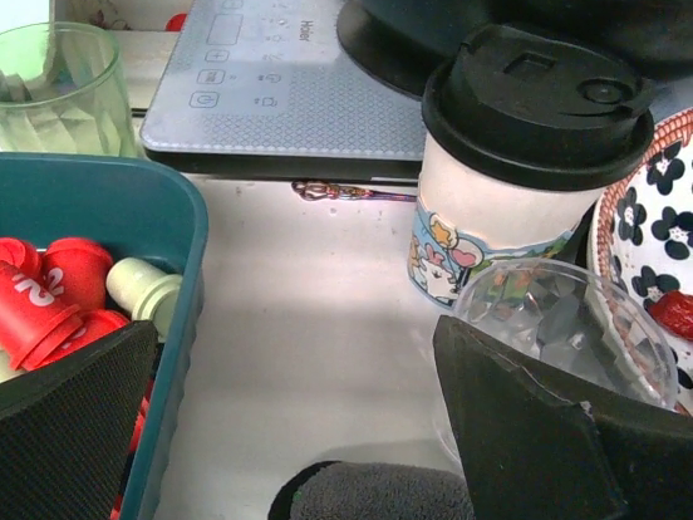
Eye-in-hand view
If you sort the black lid seen at (535, 109) and the grey cooktop seen at (259, 84) by x ascending, which is at index 0, the grey cooktop seen at (259, 84) or the black lid seen at (535, 109)?
[A] the black lid
[B] the grey cooktop
Answer: [B]
Reading the photo left to right like a line of English text, do you come to the black lid seen at (535, 109) after or before the photo's centre?
[A] before
[B] after
Answer: [B]
When painting this scene from back to front, would the grey cooktop seen at (259, 84) be painted before the black lid seen at (535, 109)?
[A] yes
[B] no
Answer: [A]
